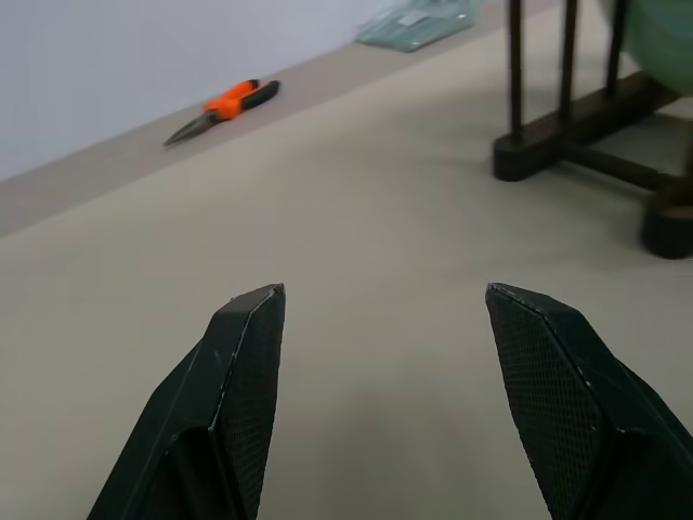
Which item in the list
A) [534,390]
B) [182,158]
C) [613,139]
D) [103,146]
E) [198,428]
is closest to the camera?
[198,428]

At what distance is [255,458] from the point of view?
7.3 centimetres

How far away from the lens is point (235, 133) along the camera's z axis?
16.65 inches

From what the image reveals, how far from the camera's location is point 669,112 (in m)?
0.26

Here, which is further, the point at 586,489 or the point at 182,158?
the point at 182,158

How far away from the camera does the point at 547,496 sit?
0.07m

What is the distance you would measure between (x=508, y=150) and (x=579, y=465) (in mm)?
199

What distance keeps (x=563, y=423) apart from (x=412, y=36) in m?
0.54

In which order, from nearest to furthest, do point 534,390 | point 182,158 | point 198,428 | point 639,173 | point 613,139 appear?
1. point 198,428
2. point 534,390
3. point 639,173
4. point 613,139
5. point 182,158

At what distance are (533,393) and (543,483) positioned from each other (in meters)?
0.01

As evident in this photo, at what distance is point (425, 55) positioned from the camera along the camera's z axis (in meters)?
0.48

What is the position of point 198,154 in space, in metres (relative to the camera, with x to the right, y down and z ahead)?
(-0.138, -0.101, 0.399)

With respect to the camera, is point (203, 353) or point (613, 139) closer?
point (203, 353)

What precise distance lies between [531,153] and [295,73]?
0.42 metres

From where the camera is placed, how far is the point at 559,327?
0.236 ft

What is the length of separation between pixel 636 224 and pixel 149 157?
0.42 m

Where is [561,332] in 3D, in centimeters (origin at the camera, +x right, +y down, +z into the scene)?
(3.6, 1.2, 7.1)

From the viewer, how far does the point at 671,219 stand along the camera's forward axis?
16.1 cm

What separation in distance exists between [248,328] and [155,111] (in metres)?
0.56

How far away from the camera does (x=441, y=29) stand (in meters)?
0.51

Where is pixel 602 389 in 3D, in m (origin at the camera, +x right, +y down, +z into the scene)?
(0.037, 0.019, 0.062)

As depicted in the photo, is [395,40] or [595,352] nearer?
[595,352]

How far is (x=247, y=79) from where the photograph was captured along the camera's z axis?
57.6 centimetres
